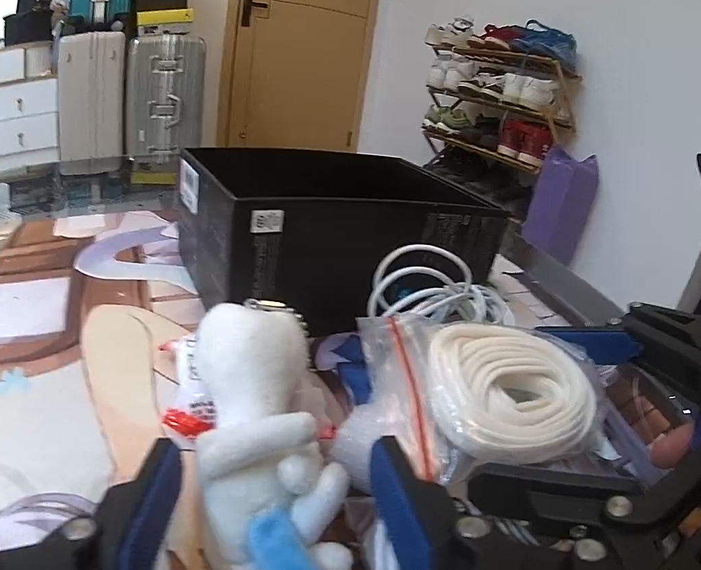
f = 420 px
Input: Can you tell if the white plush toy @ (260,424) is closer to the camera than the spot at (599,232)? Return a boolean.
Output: True
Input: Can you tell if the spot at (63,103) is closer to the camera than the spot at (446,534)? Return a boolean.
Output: False
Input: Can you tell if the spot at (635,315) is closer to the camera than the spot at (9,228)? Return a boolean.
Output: True
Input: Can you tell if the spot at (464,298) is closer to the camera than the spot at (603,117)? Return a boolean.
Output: True
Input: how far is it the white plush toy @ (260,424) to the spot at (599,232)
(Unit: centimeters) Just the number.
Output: 170.5
